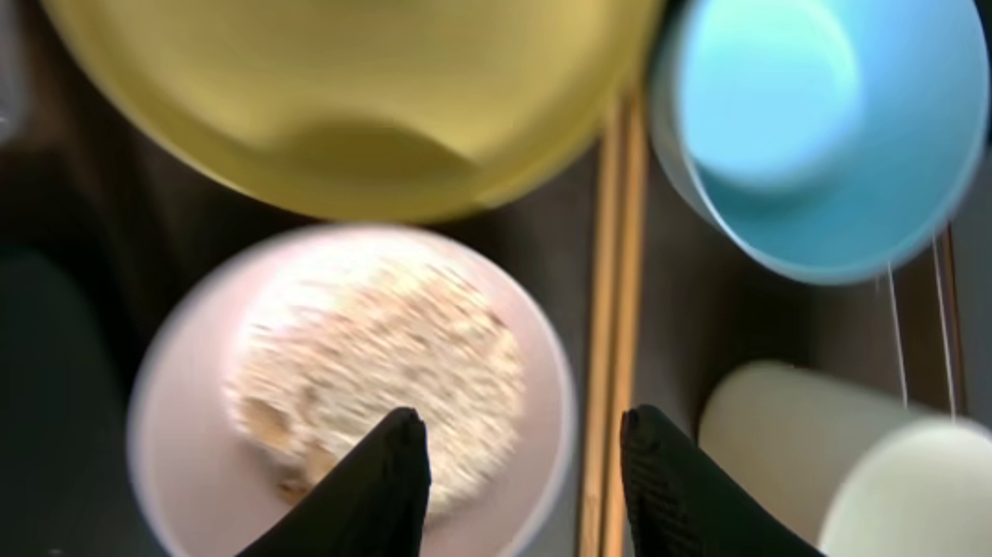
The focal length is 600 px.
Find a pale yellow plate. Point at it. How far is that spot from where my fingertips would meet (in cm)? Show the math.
Where the fingertips would meet: pixel (510, 438), depth ≈ 9.5 cm
Pale yellow plate: pixel (371, 47), depth ≈ 20.2 cm
Forward = object depth − fingertip depth = 20.2 − 9.5 = 10.7 cm
Right of the fingertips ≈ -4.8 cm
Down from the fingertips ≈ -9.4 cm
Total distance = √(forward² + right² + down²) = √(10.7² + (-4.8)² + (-9.4)²) = 15.0 cm
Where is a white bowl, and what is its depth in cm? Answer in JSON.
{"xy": [206, 491], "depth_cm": 18.1}
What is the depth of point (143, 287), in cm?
19.5
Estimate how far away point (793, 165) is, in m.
0.241
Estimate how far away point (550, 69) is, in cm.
21.0
